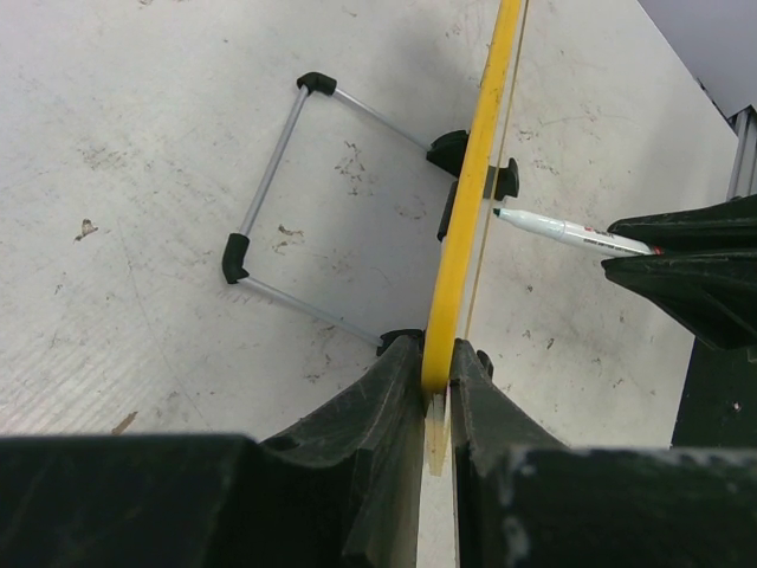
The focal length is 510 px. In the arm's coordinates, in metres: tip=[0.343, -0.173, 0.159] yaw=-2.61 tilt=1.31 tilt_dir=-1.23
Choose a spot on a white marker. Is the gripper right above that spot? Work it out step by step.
White marker: pixel (564, 231)
Spot straight below the gripper: (279, 406)
Offset right in the picture ≈ 0.073 m
Offset up in the picture ≈ 0.066 m
Picture right, in the arm's axes = (cos(yaw), sin(yaw)) = (cos(-2.61), sin(-2.61)) = (-0.862, -0.507)
Picture up, in the arm's axes = (-sin(yaw), cos(yaw)) = (0.507, -0.862)
Move = offset right × picture right + offset up × picture up = 0.073 × (-0.862, -0.507) + 0.066 × (0.507, -0.862) = (-0.029, -0.094) m
Target = tip + move = (0.343, -0.173) + (-0.029, -0.094) = (0.314, -0.267) m
Distance to move = √((-0.029)² + (-0.094)²) = 0.098 m
Lined up (within 0.02 m)? 0.098 ≥ 0.02, so no
